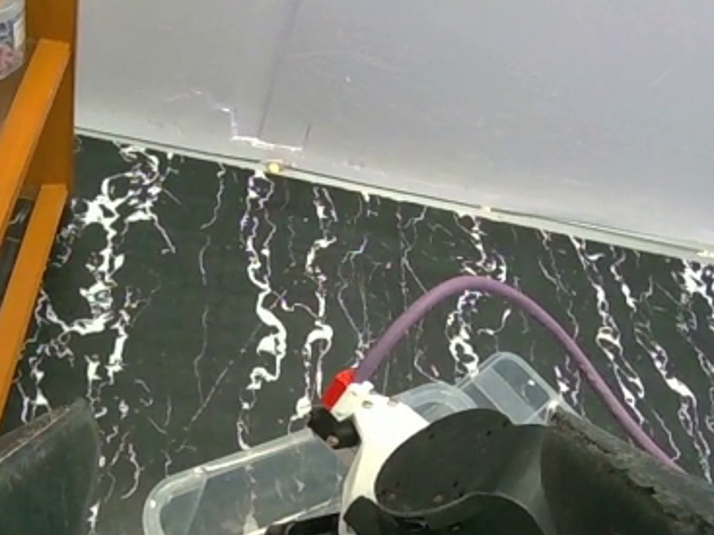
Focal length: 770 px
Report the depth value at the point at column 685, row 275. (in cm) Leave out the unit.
82.5
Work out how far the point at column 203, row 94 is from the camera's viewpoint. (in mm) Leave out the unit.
706
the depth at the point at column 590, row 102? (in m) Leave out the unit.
0.736
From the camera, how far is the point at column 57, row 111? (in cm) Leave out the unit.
55.2
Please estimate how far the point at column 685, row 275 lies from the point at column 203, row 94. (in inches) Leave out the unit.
20.9
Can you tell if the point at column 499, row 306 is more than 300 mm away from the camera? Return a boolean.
True
